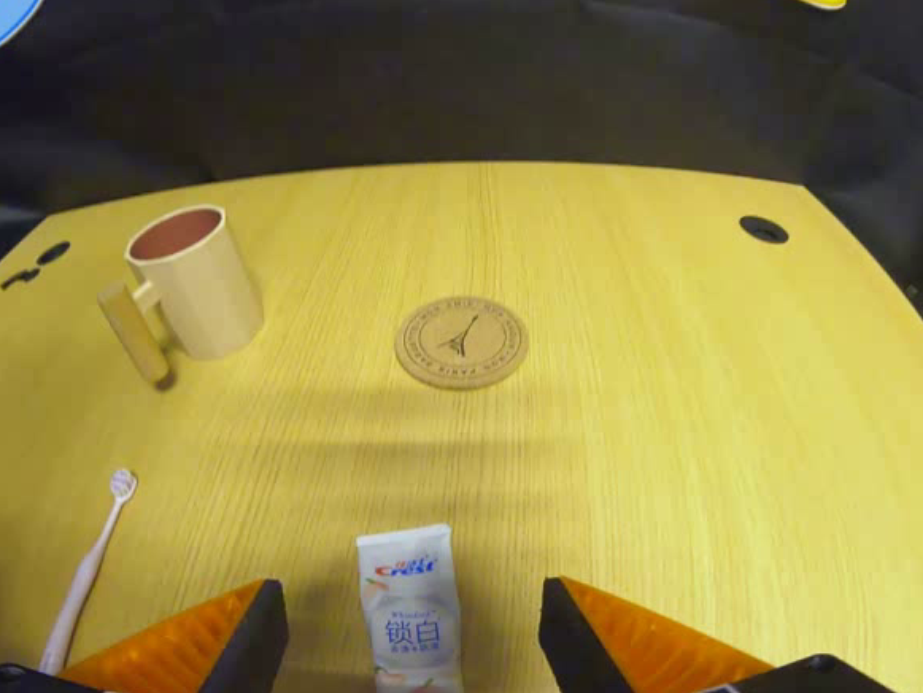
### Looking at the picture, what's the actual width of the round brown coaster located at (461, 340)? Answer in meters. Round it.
0.09

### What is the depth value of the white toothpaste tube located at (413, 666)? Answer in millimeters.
200

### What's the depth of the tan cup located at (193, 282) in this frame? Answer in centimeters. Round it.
33

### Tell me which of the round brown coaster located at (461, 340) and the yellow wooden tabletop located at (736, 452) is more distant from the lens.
round brown coaster

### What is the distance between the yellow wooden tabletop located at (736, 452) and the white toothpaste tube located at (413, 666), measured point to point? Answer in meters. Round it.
0.23

